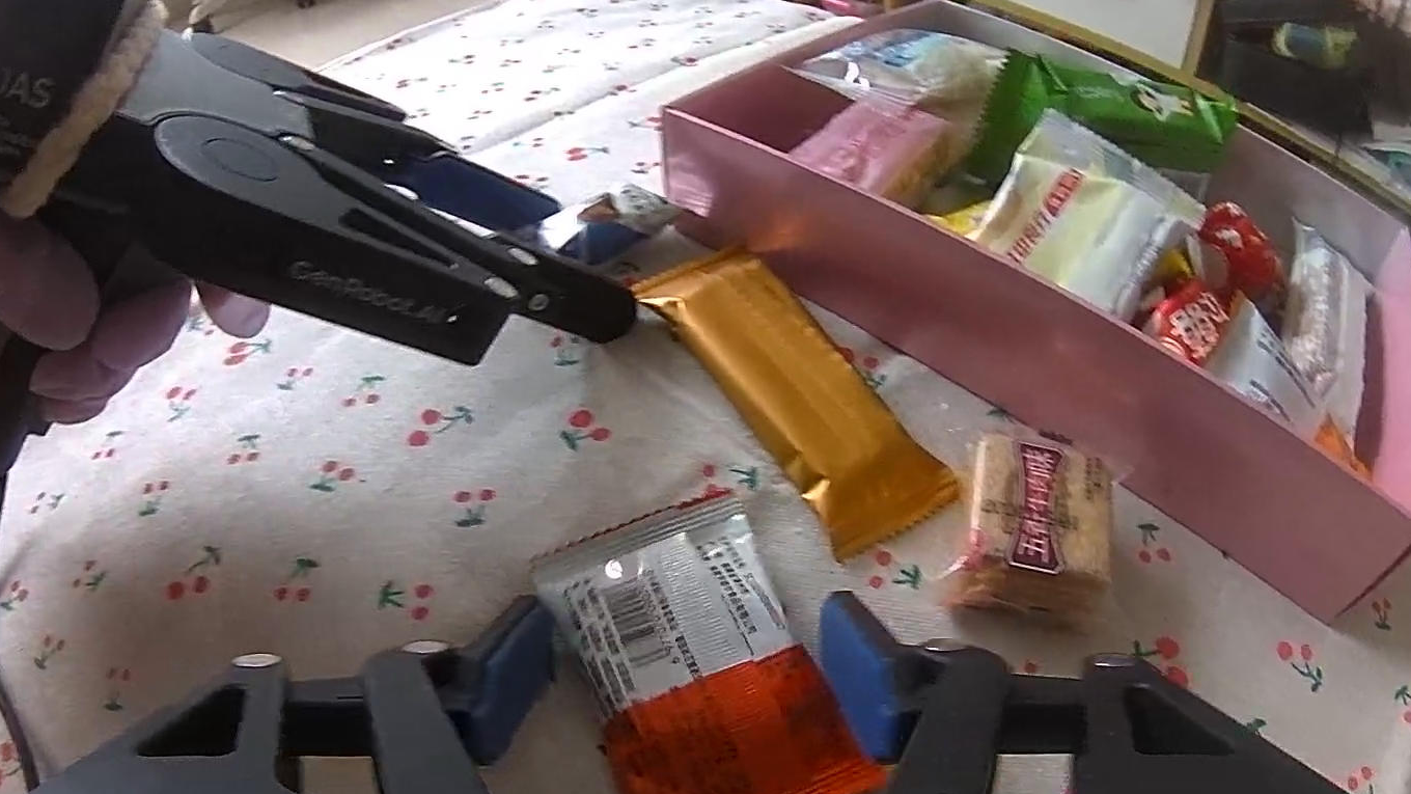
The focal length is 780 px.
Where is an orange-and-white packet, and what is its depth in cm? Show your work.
Pixel: (709, 657)
Endpoints: (603, 715), (796, 639)
Size in the image = √((796 − 603)² + (715 − 639)²) = 207 px
Physical size ≈ 4.0 cm
Distance from the camera = focal length × physical size / size in the image = 780 × 4.0 / 207 = 15.1 cm
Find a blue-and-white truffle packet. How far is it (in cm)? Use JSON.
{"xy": [608, 218], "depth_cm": 22.6}
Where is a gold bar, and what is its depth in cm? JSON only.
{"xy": [797, 391], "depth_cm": 19.2}
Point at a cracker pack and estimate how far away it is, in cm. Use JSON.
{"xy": [1034, 528], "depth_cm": 15.6}
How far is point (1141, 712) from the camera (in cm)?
7.4
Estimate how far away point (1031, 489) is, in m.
0.163
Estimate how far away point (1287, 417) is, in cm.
16.1
